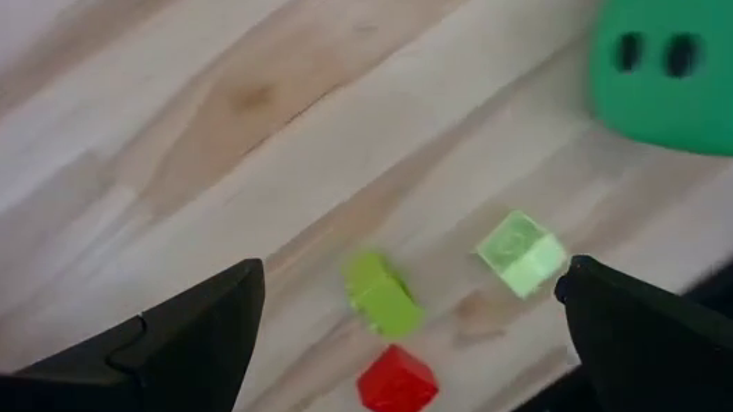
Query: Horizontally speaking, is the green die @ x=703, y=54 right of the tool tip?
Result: yes
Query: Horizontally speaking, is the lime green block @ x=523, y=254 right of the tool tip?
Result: yes
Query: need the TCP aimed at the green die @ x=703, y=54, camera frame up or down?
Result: up
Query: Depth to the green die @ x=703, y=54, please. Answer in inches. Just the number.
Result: 6.3
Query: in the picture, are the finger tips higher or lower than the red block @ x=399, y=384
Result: higher
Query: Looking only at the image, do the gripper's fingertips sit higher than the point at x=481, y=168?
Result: no
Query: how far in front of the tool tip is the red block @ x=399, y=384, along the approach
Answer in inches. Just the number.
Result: 3.7
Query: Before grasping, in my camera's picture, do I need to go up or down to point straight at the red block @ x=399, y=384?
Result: down
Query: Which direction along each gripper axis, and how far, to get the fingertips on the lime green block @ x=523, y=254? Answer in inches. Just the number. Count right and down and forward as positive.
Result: 2.5, 1.8, 3.9
